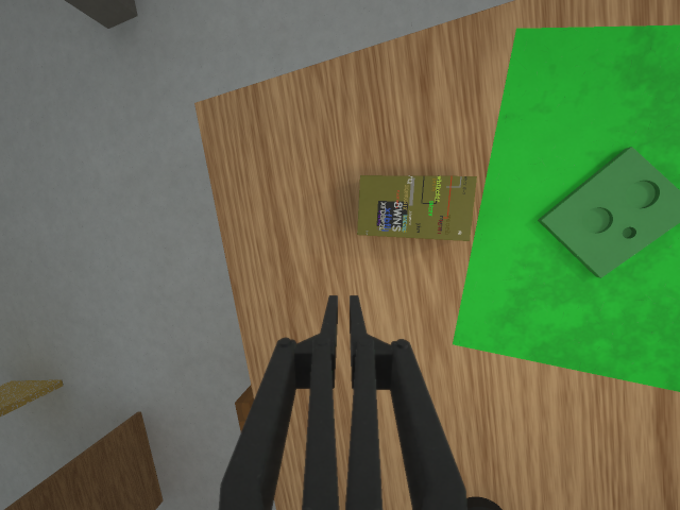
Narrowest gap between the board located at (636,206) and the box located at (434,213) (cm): 10.7
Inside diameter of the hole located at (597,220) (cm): 3.8
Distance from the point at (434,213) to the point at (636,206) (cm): 28.6
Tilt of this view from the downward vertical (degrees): 15
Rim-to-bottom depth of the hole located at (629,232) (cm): 0.8
